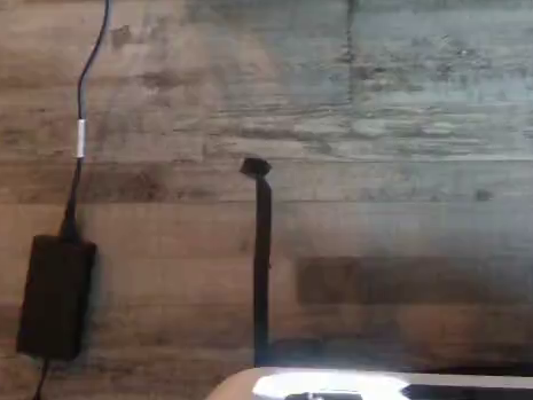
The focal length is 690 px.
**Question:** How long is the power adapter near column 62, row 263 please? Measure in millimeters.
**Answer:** Maybe 143 millimeters.

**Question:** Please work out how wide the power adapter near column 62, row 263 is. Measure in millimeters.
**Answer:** 73 millimeters

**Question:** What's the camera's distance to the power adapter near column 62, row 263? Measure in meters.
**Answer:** Approximately 0.823 meters.

